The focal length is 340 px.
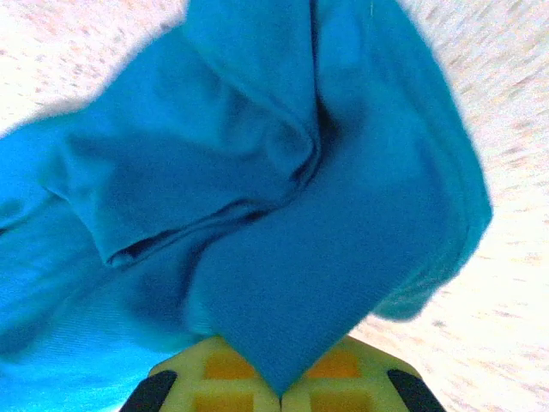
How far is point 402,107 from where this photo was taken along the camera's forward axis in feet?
0.42

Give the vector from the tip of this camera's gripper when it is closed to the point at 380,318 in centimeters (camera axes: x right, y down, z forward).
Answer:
(4.4, 1.2, 5.1)

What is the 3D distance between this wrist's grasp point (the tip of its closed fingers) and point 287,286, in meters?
0.01

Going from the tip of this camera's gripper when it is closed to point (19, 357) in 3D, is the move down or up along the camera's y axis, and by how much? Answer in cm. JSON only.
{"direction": "down", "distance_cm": 3.6}

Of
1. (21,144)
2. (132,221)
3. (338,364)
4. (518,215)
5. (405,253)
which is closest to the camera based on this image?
(338,364)

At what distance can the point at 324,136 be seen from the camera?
14.2 cm

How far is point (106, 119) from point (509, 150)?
7.48 inches

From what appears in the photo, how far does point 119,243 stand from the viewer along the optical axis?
16.1 centimetres

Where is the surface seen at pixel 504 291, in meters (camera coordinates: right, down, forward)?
(0.091, 0.033, 0.132)

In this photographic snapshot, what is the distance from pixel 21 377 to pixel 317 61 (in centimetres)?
20.4

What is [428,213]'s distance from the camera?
11.6 centimetres

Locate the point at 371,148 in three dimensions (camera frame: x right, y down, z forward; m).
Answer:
(0.036, -0.023, 0.127)

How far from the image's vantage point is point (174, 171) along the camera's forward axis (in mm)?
158

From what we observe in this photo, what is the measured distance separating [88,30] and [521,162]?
0.22 meters

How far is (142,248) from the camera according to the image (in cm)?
15.9

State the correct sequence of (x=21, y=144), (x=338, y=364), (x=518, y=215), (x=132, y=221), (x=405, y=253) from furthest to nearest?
(x=21, y=144) → (x=132, y=221) → (x=518, y=215) → (x=405, y=253) → (x=338, y=364)

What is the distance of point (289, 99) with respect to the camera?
0.14 m

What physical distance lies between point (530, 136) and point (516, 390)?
0.10m

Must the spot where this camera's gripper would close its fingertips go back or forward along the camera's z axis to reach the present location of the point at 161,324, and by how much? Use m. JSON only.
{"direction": "forward", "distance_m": 0.040}

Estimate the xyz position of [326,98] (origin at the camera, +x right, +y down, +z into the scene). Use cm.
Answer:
(2.1, -4.6, 13.8)

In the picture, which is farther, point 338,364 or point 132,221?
point 132,221

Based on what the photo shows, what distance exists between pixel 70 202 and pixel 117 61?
0.261 ft

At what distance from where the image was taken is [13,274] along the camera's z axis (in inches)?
6.97

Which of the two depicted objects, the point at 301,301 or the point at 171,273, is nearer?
the point at 301,301

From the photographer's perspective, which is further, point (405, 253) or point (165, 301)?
point (165, 301)

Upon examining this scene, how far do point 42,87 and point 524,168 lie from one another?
24.6 cm

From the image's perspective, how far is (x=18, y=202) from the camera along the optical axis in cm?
18.1
